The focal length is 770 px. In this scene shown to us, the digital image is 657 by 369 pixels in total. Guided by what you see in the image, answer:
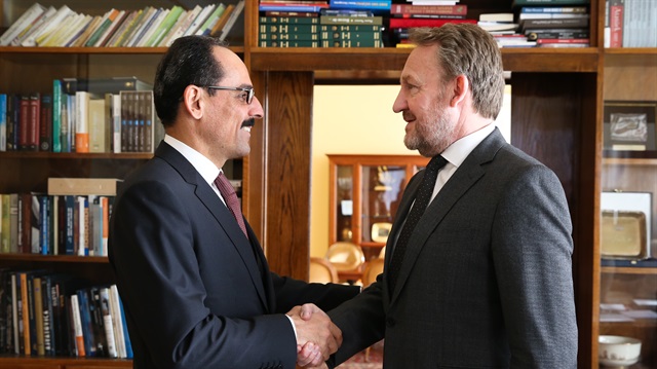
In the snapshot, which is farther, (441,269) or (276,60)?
(276,60)

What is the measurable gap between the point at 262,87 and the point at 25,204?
120 cm

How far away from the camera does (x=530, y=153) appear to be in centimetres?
350

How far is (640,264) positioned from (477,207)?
1.80 metres

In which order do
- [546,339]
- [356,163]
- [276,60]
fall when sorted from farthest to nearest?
[356,163] → [276,60] → [546,339]

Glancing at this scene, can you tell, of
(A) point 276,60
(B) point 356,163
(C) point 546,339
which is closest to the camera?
(C) point 546,339

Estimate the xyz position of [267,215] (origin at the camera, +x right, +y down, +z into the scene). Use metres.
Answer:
(-0.28, 0.14, 3.54)

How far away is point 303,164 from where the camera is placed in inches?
140

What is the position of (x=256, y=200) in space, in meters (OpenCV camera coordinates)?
(-0.32, 0.07, 3.44)

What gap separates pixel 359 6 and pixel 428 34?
4.19 feet

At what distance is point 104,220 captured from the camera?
3463 millimetres

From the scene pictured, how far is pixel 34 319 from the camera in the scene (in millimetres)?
3469

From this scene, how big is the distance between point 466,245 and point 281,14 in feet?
5.83

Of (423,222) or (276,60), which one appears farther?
(276,60)

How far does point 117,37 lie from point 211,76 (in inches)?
60.1

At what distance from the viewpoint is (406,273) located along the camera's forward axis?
6.41 feet

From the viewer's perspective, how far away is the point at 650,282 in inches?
132

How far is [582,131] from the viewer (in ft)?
11.2

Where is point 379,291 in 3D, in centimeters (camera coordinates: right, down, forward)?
(16, 35, 250)

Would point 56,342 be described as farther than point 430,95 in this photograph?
Yes

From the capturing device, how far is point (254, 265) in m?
2.10

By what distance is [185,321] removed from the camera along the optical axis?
1.81 meters

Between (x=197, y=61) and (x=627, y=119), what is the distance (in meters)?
2.02
